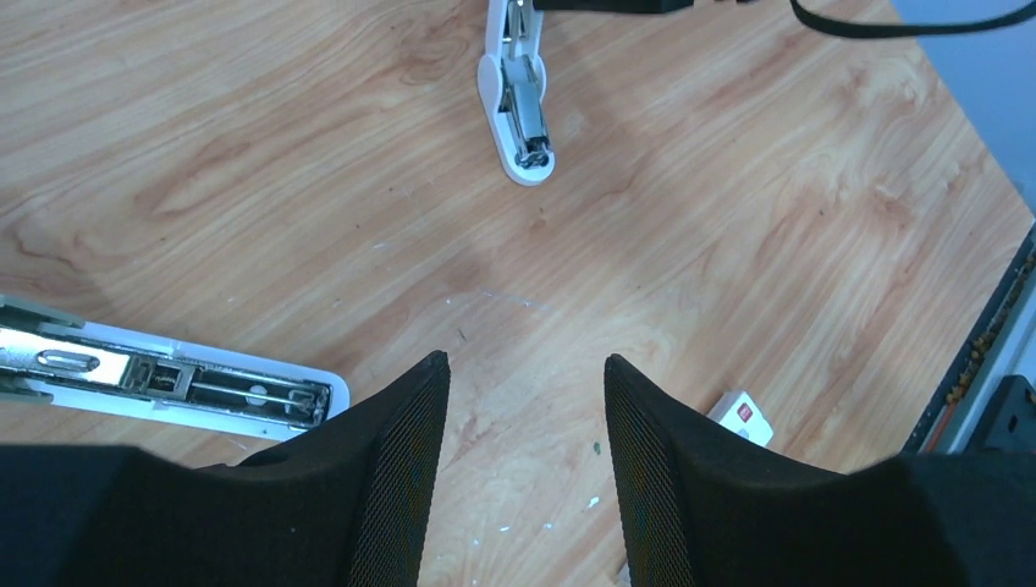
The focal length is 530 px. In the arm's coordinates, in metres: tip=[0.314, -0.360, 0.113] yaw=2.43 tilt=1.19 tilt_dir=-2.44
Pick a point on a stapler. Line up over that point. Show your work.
Stapler: at (88, 366)
Where the gripper would land: (445, 396)
Gap right in the image ≈ -0.122 m
Gap up in the image ≈ -0.002 m
Image right, in the arm's axes = (cos(yaw), sin(yaw)) = (cos(2.43), sin(2.43)) = (-0.757, 0.653)
Image up, in the arm's axes = (-sin(yaw), cos(yaw)) = (-0.653, -0.757)
Move = gap right × image right + gap up × image up = -0.122 × (-0.757, 0.653) + (-0.002) × (-0.653, -0.757) = (0.094, -0.078) m
Goal = tip + move = (0.314, -0.360) + (0.094, -0.078) = (0.408, -0.438) m
Distance to move = √(0.094² + (-0.078)²) = 0.122 m
Lined up before moving (within 0.02 m)? 0.122 ≥ 0.02, so no
